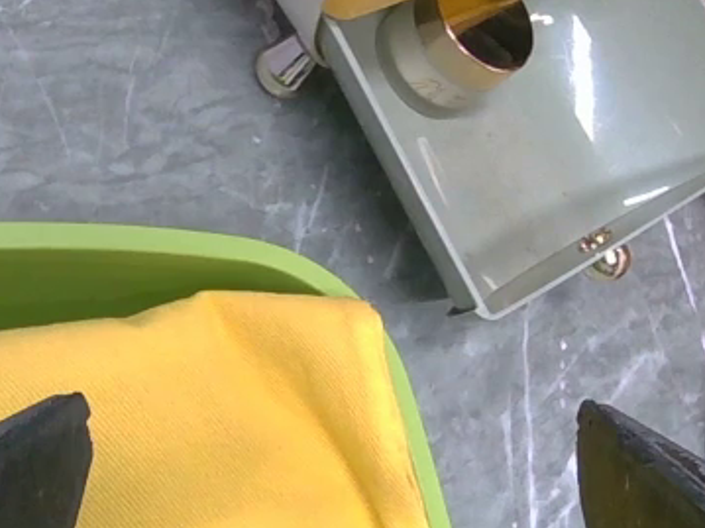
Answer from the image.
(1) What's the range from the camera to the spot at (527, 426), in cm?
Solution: 39.6 cm.
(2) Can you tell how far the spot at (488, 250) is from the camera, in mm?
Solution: 407 mm.
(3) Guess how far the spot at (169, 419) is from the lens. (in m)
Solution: 0.245 m.
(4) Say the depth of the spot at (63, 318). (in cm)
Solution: 26.6 cm.
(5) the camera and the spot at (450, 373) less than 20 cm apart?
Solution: No.
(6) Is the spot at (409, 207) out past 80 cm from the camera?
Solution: No.
